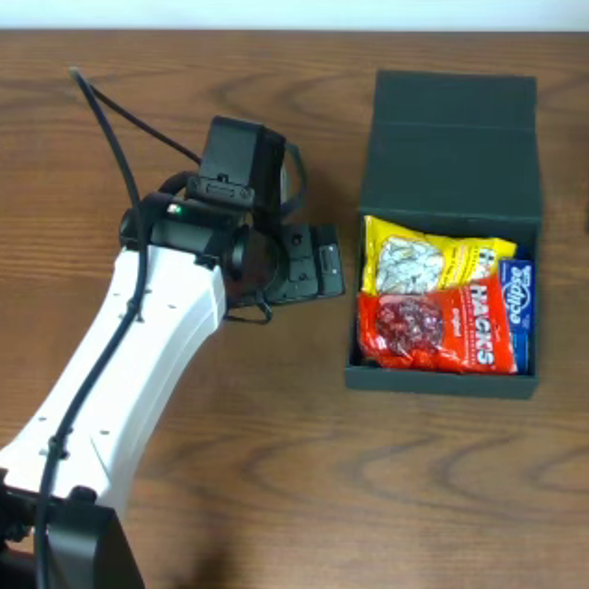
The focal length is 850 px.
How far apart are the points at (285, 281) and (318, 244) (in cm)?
5.2
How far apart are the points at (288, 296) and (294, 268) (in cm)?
2.5
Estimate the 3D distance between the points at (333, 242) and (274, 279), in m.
0.08
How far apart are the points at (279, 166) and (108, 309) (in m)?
0.20
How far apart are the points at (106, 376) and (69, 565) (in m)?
0.11
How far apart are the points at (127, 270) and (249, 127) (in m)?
0.15
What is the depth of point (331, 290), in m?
0.75
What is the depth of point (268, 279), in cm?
68.8
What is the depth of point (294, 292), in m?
0.73
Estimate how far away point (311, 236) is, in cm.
73.2
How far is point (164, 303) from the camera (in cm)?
51.4
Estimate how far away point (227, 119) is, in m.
0.62
